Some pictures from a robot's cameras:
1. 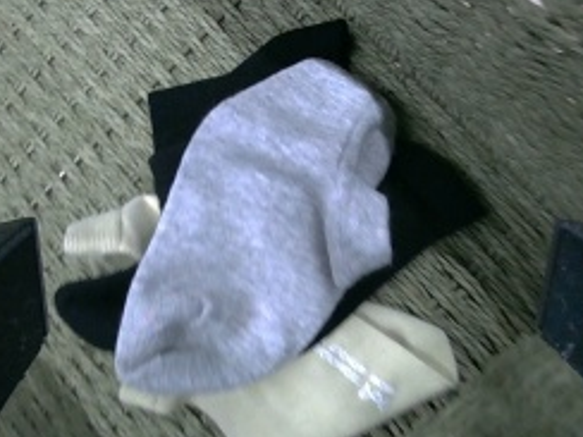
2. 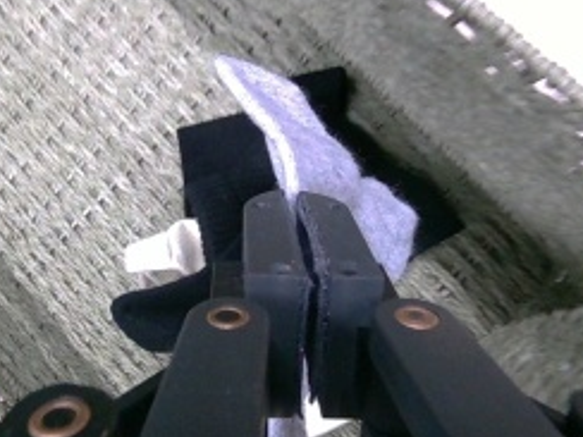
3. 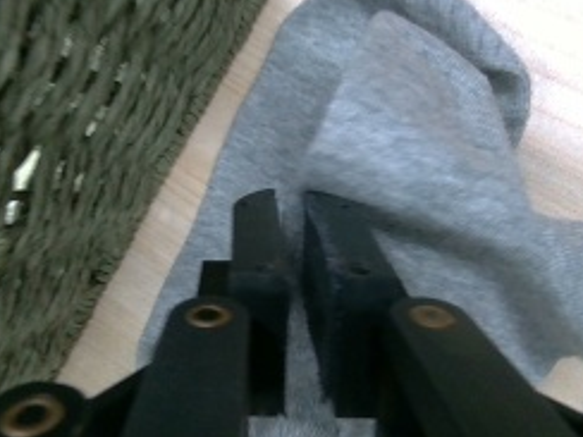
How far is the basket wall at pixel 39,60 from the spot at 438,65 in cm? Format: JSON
{"result_cm": 8.5}
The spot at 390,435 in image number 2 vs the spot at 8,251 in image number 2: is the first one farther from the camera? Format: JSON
{"result": false}
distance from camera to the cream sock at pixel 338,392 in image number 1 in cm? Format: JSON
{"result_cm": 20.2}
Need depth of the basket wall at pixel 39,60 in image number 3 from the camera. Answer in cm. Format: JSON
{"result_cm": 8.0}
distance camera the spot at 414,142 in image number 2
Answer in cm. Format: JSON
{"result_cm": 26.5}
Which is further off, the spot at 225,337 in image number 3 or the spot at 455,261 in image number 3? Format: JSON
{"result": "spot at 455,261 in image number 3"}
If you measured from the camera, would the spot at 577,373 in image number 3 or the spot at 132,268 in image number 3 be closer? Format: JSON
{"result": "spot at 577,373 in image number 3"}
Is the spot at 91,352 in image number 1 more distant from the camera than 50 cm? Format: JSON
{"result": false}
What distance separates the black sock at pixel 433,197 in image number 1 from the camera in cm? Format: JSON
{"result_cm": 20.9}
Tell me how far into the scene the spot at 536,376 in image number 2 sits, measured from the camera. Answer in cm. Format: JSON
{"result_cm": 19.1}
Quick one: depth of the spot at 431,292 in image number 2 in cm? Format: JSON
{"result_cm": 26.1}
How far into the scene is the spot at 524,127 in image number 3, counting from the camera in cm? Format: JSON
{"result_cm": 14.4}
